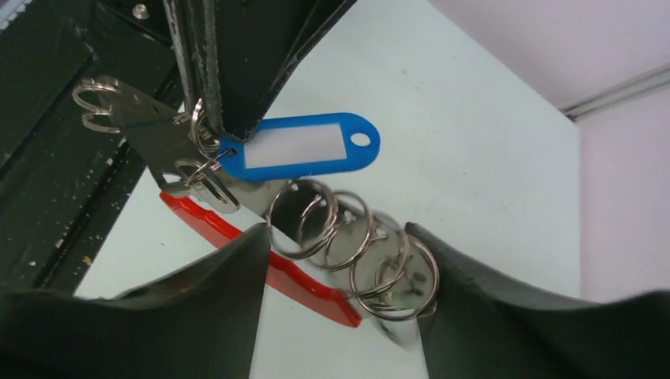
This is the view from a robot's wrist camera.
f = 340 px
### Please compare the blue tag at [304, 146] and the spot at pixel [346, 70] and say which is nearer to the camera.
The blue tag at [304, 146]

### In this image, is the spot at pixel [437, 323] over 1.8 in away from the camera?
Yes

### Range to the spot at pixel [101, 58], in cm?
Around 30.7 cm

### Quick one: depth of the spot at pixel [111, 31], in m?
Around 0.316 m

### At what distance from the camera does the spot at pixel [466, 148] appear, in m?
Around 0.536 m

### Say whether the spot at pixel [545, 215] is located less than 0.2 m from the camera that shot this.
No

